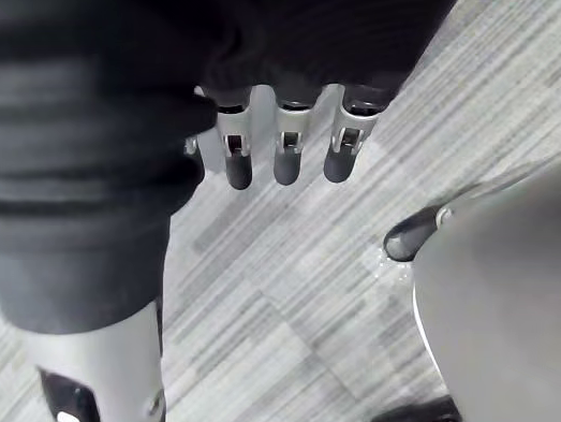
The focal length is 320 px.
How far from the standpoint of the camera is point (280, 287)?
56.9 centimetres

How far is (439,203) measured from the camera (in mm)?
498

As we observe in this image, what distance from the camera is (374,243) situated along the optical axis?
1.718ft

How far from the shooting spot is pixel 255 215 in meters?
0.582

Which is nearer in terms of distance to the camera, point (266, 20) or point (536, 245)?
point (266, 20)

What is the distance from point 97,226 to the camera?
54 millimetres

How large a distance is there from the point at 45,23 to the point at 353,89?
8.9cm

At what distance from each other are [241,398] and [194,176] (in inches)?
25.08

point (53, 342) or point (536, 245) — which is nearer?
point (53, 342)

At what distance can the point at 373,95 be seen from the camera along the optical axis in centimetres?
10.9

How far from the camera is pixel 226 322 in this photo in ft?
1.961

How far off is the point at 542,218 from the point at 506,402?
57mm

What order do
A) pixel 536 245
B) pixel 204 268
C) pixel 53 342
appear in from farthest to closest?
pixel 204 268, pixel 536 245, pixel 53 342

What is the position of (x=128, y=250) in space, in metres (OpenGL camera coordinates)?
(-0.029, -0.008, -0.061)

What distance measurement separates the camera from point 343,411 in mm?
539

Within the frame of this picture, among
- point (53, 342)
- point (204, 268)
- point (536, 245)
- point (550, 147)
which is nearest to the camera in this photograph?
point (53, 342)

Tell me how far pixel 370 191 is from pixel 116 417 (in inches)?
19.49

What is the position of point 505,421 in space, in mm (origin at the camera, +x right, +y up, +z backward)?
(70, -66, -98)

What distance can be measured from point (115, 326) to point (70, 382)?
0.015 meters

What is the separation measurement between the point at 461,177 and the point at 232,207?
1.246 feet

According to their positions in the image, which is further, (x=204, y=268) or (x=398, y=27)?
(x=204, y=268)

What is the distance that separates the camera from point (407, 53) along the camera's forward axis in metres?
0.077

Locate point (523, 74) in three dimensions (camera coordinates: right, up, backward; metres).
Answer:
(0.348, 0.195, -0.469)
